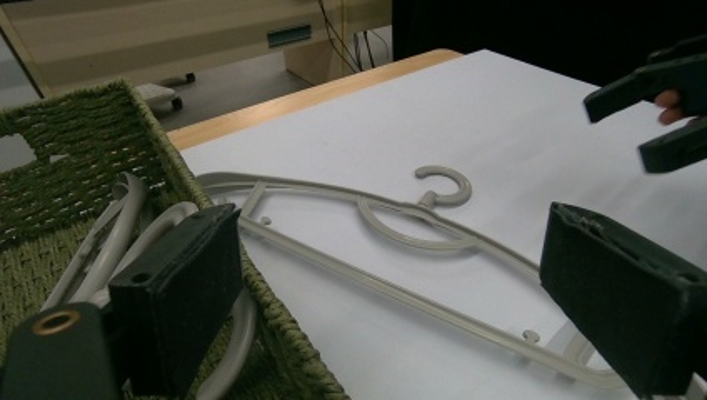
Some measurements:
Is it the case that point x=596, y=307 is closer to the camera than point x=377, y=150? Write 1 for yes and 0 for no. 1
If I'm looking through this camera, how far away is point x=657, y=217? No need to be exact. 344mm
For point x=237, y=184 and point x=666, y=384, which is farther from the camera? Point x=237, y=184
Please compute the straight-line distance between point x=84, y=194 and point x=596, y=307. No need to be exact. 391mm
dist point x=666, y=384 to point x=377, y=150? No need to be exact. 383mm
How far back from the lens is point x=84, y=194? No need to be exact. 328mm
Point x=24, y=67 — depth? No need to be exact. 1072mm
